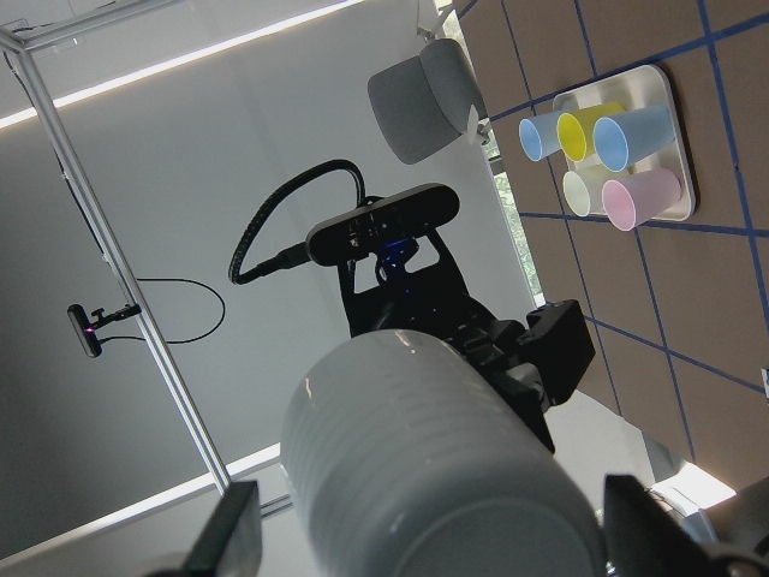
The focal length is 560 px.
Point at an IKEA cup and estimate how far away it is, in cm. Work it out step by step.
Pixel: (639, 197)
Edge pixels: (636, 173), (647, 219)
Span in pixels = sqrt((647 - 636)**2 + (219 - 173)**2) = 47 px
True span ~ 6.7 cm
Distance = focal length * true span / span in pixels = 560 * 6.7 / 47 = 79.8 cm
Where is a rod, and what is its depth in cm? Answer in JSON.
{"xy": [28, 69], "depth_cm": 114.6}
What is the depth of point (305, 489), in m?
0.154
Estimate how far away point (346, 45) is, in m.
2.290
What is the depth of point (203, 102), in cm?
226.7
